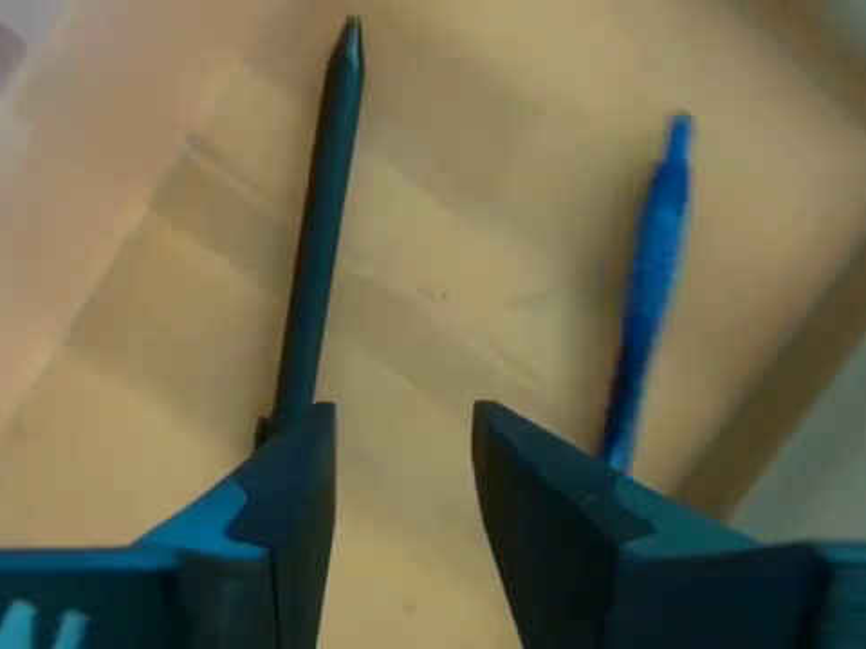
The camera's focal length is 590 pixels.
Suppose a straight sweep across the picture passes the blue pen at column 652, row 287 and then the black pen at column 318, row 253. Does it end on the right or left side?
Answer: left
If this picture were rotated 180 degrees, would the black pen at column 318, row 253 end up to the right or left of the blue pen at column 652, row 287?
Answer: right
